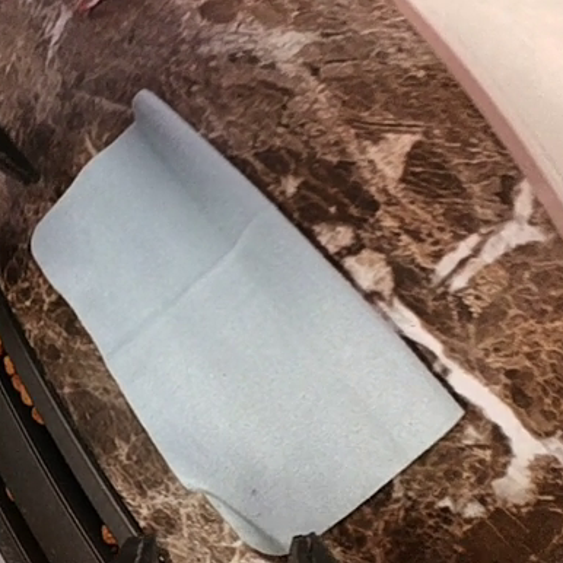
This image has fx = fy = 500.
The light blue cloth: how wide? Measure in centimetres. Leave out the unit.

6.9

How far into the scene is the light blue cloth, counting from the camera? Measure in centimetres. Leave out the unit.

12.8

